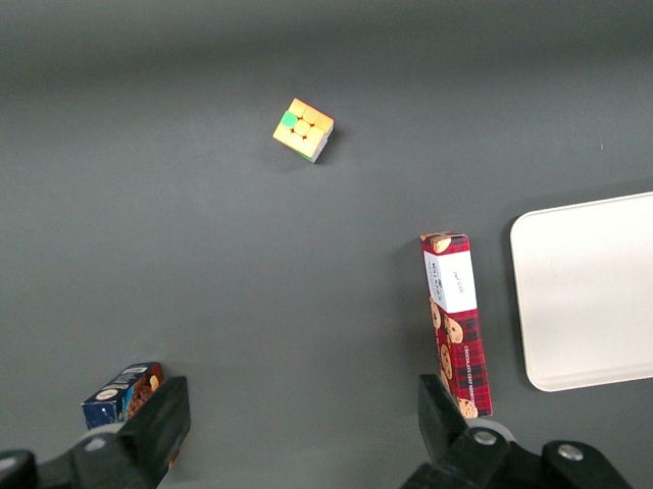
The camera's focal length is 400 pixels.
> Can you tell how far point [53, 471] is from the camera?
4.0 inches
> Say the depth of point [126, 447].
4.3 inches
> What distance separates point [287, 456] from point [53, 471]?
22.4 inches
> Depth of point [427, 379] from the viewer?
5.9 inches
